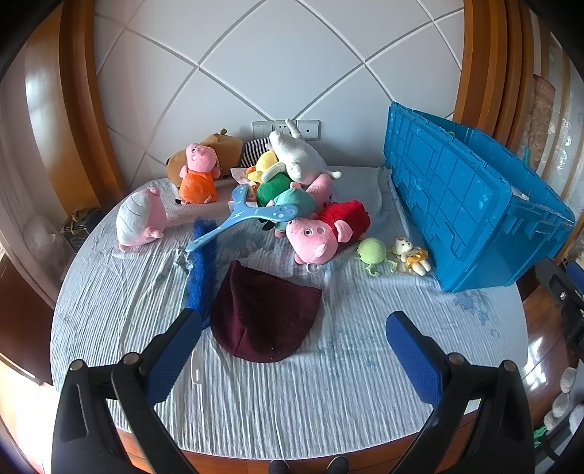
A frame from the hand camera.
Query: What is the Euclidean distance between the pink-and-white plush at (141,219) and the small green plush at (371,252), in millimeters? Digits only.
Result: 559
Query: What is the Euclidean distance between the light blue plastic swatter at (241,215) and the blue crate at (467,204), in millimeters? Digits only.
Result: 463
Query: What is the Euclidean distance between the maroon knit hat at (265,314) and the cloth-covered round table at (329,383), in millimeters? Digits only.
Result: 168
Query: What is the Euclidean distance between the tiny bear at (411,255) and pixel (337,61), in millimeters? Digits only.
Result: 693
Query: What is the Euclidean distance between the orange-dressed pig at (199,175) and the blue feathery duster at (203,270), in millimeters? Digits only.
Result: 323
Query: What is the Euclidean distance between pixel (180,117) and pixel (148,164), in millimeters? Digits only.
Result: 265
